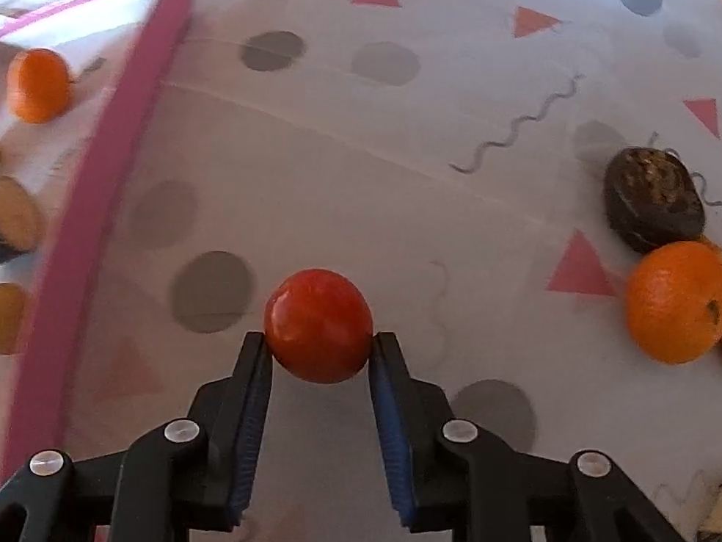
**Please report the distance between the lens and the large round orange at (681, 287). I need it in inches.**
about 3.9 in

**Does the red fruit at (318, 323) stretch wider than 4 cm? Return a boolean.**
false

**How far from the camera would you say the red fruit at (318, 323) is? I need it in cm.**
about 10.8 cm

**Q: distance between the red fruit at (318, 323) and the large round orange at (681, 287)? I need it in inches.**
about 4.2 in

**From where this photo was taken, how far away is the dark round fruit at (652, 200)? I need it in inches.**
about 4.9 in

